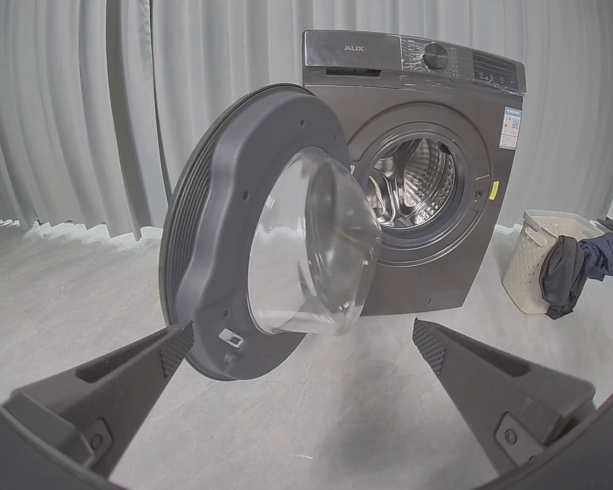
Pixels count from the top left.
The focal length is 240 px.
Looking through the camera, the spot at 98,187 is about 94.1 centimeters away.
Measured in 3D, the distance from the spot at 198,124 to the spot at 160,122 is 20.1 centimeters.
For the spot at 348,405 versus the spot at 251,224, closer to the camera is the spot at 251,224.
